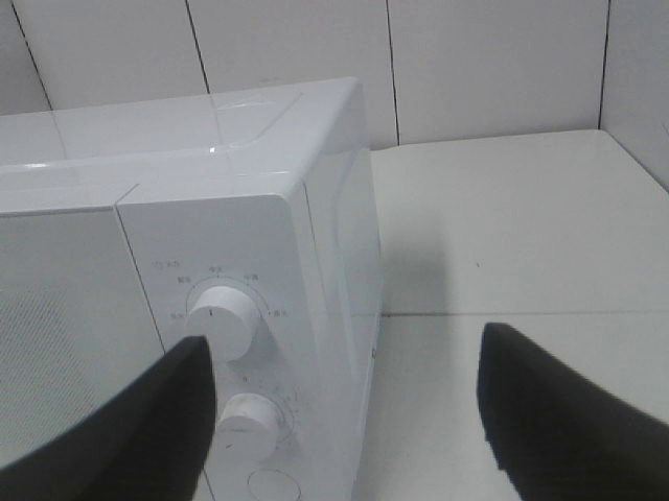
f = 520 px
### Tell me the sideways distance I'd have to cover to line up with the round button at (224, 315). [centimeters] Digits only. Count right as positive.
-5.4

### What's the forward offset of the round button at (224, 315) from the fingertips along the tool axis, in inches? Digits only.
5.3

